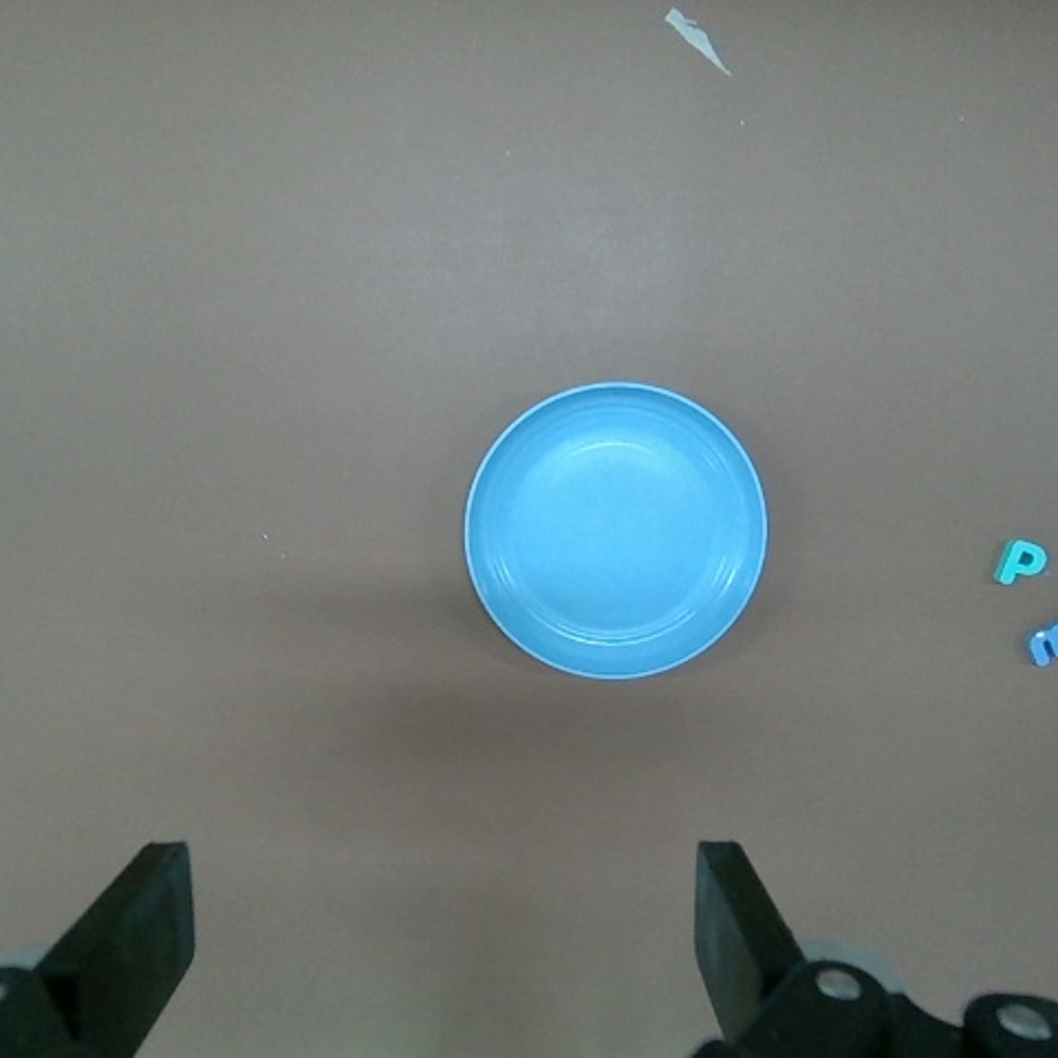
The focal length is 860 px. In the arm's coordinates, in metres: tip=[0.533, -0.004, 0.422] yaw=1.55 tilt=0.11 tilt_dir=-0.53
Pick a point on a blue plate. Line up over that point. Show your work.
Blue plate: pixel (613, 516)
Going straight down, the gripper lands at: (520, 514)
Error right in the picture ~ 0.063 m
Error up in the picture ~ -0.004 m
Picture right, in the arm's axes = (cos(yaw), sin(yaw)) = (cos(1.55), sin(1.55)) = (0.021, 1.000)
Picture up, in the arm's axes = (-sin(yaw), cos(yaw)) = (-1.000, 0.021)
Move = error right * picture right + error up * picture up = 0.063 * (0.021, 1.000) + (-0.004) * (-1.000, 0.021) = (0.005, 0.063) m
Goal = tip + move = (0.533, -0.004) + (0.005, 0.063) = (0.538, 0.059) m
Length of the move = sqrt(0.005**2 + 0.063**2) = 0.063 m
Already lined up (within 0.02 m)? 0.063 >= 0.02, so no
